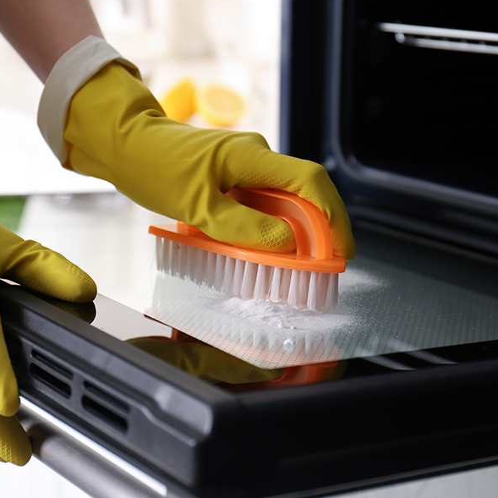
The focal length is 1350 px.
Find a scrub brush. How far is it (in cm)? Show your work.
Location: (255, 265)
Edge pixels: (157, 248), (343, 263)
Apparent size = sqrt((343 - 157)^2 + (263 - 248)^2) = 187 px
Physical size: about 12.6 cm
Depth = focal length * physical size / apparent size = 1350 * 12.6 / 187 = 91.0 cm
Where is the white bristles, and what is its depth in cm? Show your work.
Location: (248, 277)
Edge pixels: (156, 255), (337, 298)
Apparent size = sqrt((337 - 156)^2 + (298 - 255)^2) = 186 px
Physical size: about 12.5 cm
Depth = focal length * physical size / apparent size = 1350 * 12.5 / 186 = 90.7 cm
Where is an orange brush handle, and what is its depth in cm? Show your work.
Location: (277, 207)
Edge pixels: (149, 227), (331, 238)
Apparent size = sqrt((331 - 149)^2 + (238 - 227)^2) = 182 px
Physical size: about 12.3 cm
Depth = focal length * physical size / apparent size = 1350 * 12.3 / 182 = 91.2 cm
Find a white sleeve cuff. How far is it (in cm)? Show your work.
Location: (70, 84)
Edge pixels: (43, 137), (101, 39)
Apparent size = sqrt((101 - 43)^2 + (137 - 39)^2) = 114 px
Physical size: about 9.1 cm
Depth = focal length * physical size / apparent size = 1350 * 9.1 / 114 = 107.8 cm
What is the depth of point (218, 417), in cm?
69.0
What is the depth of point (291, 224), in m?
0.914
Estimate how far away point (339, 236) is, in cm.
92.2
